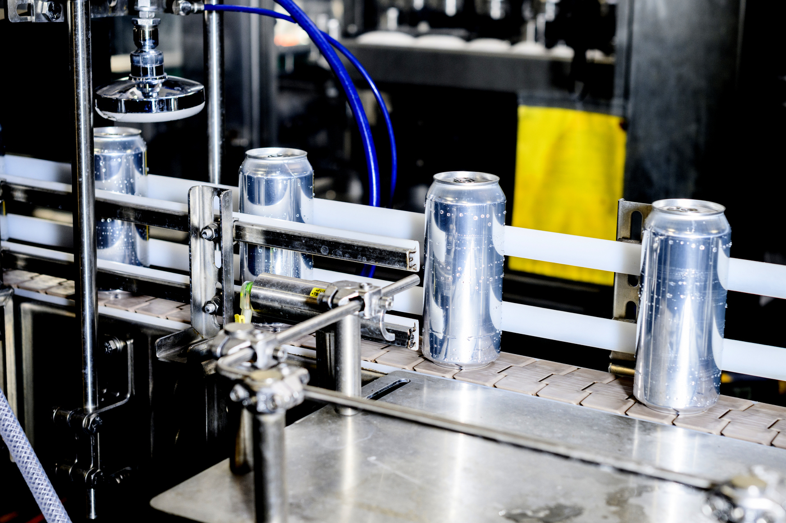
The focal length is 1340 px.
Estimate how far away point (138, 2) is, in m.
1.10
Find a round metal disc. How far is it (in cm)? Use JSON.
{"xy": [150, 107], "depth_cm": 108.1}
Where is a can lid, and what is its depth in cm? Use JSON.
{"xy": [689, 207], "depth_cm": 97.9}
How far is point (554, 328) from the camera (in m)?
1.07
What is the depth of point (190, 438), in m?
1.13
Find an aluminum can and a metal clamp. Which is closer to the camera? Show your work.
Aluminum can: at (682, 306), depth ≈ 95.9 cm
Metal clamp: at (206, 259), depth ≈ 108.9 cm
Comparison: 95.9 < 108.9
Closer to the camera: aluminum can
